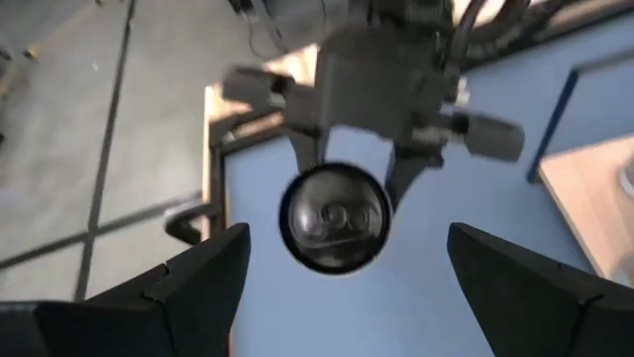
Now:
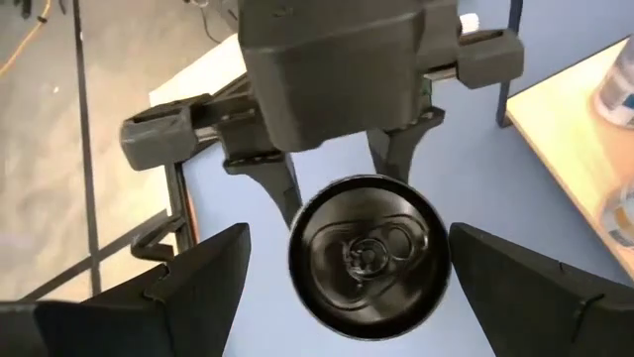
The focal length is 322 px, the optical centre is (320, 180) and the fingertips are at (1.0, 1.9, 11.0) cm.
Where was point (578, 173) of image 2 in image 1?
[597, 235]
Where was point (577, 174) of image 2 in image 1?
[596, 235]
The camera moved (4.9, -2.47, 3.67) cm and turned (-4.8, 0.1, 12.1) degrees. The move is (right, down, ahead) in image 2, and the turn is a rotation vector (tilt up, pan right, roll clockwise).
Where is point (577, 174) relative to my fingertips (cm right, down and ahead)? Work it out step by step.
Same point in image 1: (596, 235)
Lens distortion: small
With the camera's turn undone = (596, 235) rotated by (4.8, -0.1, -12.1) degrees = (597, 149)
Parallax in y = 149 − 174 = -25 px
Pixels from centre = 149 − 180 = -31 px
Depth = (focal length × move down − pixels from centre × move ahead) ÷ parallax = (322 × (-2.47) − (-31) × 3.67) ÷ (-25) = (-795.34 − (-113.77)) ÷ (-25) = -681.57 ÷ (-25) = 27.3 cm
Right of the camera ≈ 22.2 cm
Down from the camera ≈ -0.6 cm
From the fingertips = (right, down, depth) − fingertips = (22.2, -0.6, 27.3) − (1.0, 1.9, 11.0) = (21.2, -2.5, 16.3) cm
Would closing now pinch that exact spot? no
